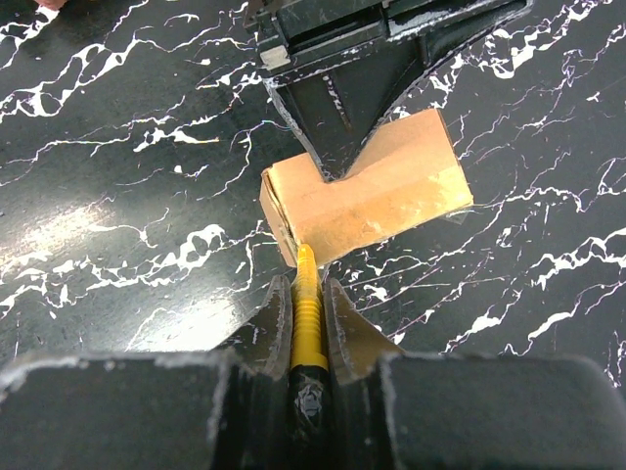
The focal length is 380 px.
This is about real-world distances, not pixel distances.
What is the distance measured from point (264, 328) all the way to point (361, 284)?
23.2 centimetres

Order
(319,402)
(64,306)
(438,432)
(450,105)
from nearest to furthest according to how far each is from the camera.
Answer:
1. (438,432)
2. (319,402)
3. (64,306)
4. (450,105)

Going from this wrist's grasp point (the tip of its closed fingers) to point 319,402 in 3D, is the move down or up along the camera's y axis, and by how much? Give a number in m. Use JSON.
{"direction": "down", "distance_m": 0.018}

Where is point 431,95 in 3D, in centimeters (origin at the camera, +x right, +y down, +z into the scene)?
(10.2, -12.8, 33.9)

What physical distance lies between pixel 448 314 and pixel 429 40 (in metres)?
0.246

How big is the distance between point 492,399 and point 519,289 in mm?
357

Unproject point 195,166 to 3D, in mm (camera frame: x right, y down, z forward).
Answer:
(-96, -57, 303)

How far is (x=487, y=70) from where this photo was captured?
0.349 metres

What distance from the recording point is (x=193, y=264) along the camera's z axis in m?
0.299

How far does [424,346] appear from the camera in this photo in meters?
0.327

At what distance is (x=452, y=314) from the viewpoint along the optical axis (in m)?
0.332

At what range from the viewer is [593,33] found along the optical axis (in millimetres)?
370

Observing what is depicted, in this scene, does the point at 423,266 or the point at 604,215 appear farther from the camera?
the point at 604,215

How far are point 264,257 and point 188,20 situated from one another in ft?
0.661

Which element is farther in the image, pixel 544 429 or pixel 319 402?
pixel 319 402

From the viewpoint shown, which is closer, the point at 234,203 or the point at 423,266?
the point at 234,203

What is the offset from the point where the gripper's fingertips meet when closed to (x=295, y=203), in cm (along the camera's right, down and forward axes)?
(-1.0, -3.9, 6.2)

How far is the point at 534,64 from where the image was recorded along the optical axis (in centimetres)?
35.8

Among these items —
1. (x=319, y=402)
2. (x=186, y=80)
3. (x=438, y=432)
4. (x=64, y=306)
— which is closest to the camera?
(x=438, y=432)

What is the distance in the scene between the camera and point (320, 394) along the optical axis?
0.088 meters

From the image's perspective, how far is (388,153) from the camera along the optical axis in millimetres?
220

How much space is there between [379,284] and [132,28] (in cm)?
28.5

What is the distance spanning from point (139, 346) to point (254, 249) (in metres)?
0.114

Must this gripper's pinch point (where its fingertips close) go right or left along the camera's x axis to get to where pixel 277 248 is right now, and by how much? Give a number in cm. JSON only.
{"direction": "left", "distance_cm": 3.0}

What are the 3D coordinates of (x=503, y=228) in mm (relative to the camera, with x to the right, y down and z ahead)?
(168, -10, 344)

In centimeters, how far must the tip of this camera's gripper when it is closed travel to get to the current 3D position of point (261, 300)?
16.6

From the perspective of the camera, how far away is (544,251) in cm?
35.0
